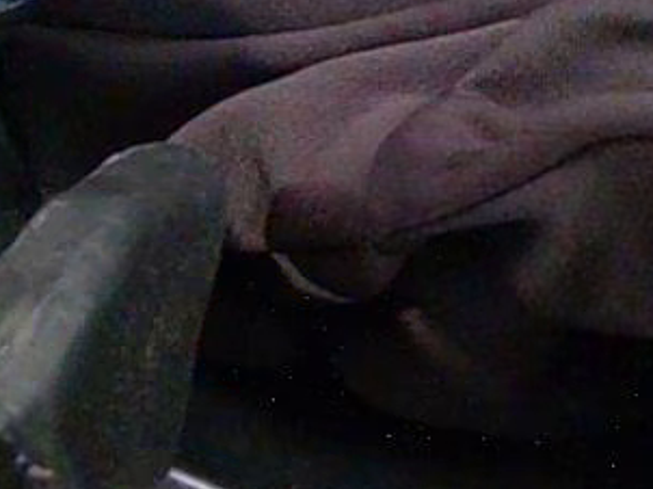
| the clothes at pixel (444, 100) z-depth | 5 inches |
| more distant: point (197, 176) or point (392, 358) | Point (392, 358) |
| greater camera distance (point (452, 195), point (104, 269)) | Point (452, 195) |
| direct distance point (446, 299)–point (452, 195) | 1 inch |
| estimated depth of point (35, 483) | 2 inches |
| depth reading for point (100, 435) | 3 inches |
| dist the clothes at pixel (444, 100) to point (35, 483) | 3 inches |
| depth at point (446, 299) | 5 inches |
